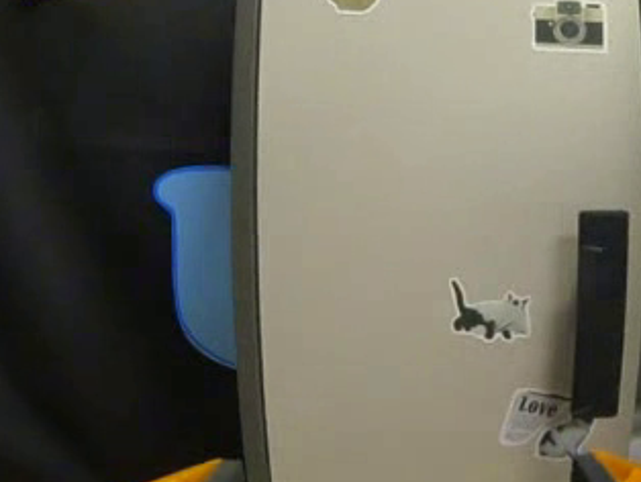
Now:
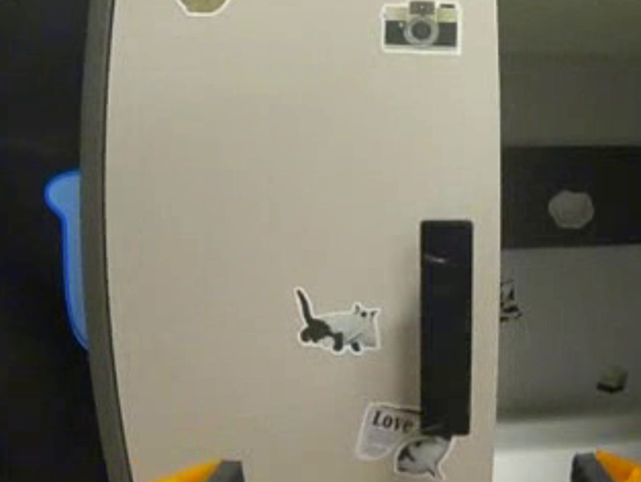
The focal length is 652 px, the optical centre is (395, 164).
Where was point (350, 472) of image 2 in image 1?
[491, 458]
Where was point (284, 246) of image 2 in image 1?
[439, 238]
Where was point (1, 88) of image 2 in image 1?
[101, 86]
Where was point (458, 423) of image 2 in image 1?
[604, 407]
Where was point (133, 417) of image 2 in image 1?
[275, 409]
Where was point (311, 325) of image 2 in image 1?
[463, 314]
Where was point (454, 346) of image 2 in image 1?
[607, 333]
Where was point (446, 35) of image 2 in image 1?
[592, 34]
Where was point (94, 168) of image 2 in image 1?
[245, 162]
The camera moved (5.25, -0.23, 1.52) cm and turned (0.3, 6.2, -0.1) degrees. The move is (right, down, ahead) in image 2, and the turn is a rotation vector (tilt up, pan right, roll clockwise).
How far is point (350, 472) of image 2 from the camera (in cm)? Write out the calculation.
Match in image 1: (491, 458)
Lens distortion: too large to triangulate
Estimated depth: about 39.6 cm
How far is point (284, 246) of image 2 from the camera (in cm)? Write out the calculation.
Match in image 1: (439, 238)
Lens distortion: too large to triangulate
Estimated depth: about 40.0 cm
